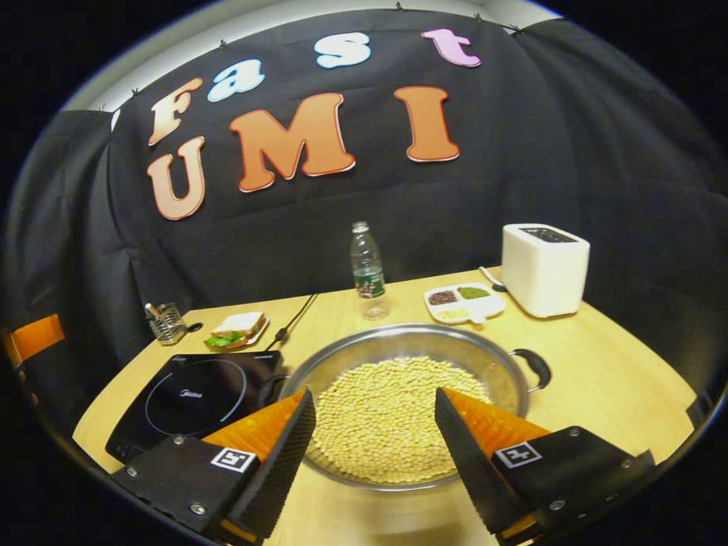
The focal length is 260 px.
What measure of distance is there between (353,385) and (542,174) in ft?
3.134

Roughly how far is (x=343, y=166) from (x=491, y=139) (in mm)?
513

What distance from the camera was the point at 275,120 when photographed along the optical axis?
0.655 metres

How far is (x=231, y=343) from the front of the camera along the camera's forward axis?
1.507ft

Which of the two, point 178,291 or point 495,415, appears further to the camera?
point 178,291

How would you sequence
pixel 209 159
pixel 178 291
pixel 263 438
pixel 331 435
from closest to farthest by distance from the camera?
pixel 263 438, pixel 331 435, pixel 209 159, pixel 178 291

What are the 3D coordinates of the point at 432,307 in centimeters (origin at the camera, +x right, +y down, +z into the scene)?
(14.9, 8.5, 53.8)

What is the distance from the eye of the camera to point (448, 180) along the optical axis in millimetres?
742

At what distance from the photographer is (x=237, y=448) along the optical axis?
2.81 inches

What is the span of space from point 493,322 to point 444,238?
42.3 centimetres

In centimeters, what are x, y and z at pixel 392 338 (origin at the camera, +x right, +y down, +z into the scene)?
(4.2, 11.2, 37.5)

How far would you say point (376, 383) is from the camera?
331 mm

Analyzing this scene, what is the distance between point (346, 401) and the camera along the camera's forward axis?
301 millimetres

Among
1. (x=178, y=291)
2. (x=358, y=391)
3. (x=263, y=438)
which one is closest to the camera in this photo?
(x=263, y=438)

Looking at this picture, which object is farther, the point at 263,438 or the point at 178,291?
the point at 178,291

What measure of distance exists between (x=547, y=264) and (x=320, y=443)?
0.466 m

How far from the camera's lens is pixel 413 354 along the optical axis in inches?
14.57

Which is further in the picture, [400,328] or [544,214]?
[544,214]

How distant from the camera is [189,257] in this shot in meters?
0.839

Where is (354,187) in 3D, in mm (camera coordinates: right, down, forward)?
(-31, -298, 753)

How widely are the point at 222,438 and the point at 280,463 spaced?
0.030 meters

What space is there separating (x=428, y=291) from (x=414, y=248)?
0.245 meters

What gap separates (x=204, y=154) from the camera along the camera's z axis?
2.269 feet
